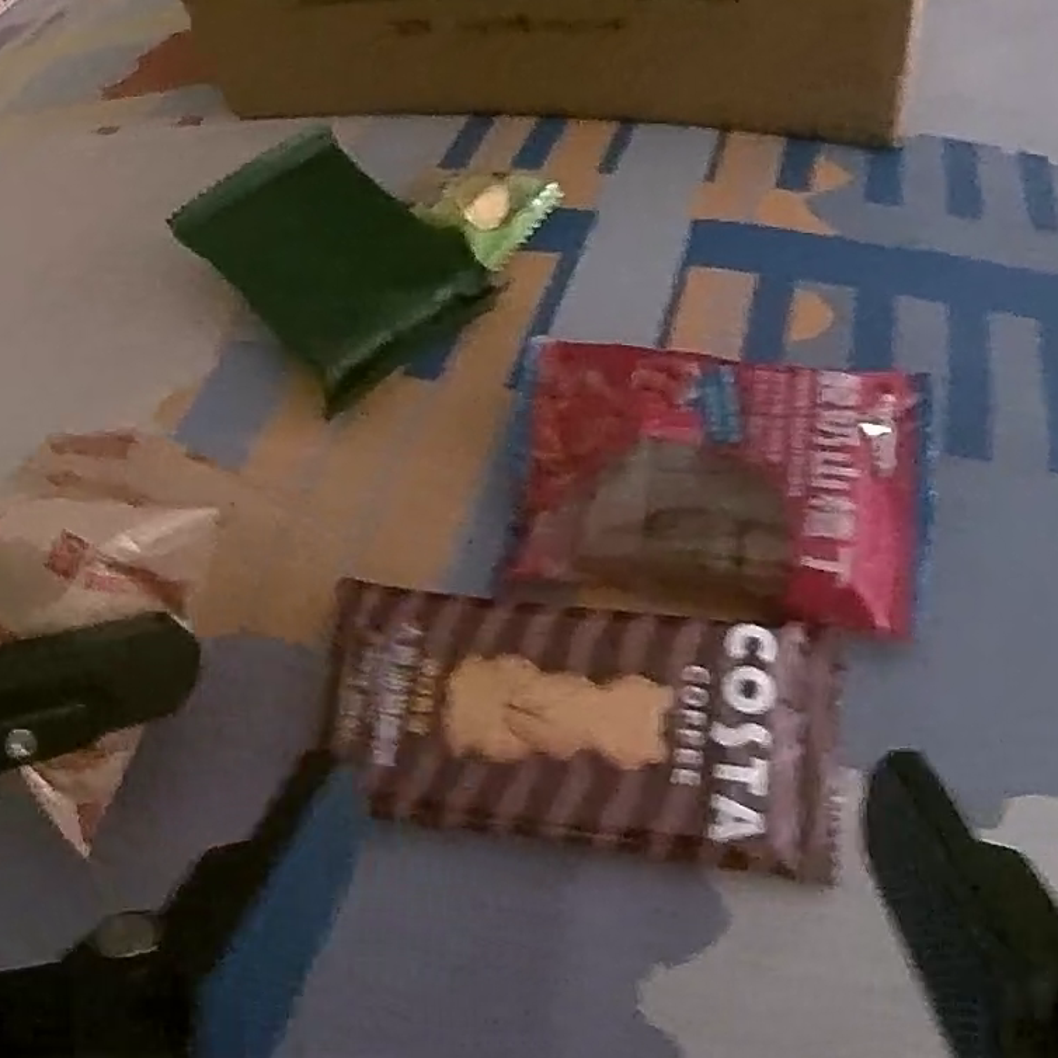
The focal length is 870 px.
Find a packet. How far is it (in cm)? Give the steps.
Location: (634, 734)
Endpoints: (331, 706), (831, 756)
Apparent size = sqrt((831 - 331)^2 + (756 - 706)^2) = 502 px
Physical size ≈ 8.7 cm
Distance = focal length * physical size / apparent size = 870 * 8.7 / 502 = 15.1 cm
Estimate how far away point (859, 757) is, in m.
0.141
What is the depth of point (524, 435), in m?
0.184
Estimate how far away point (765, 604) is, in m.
0.148
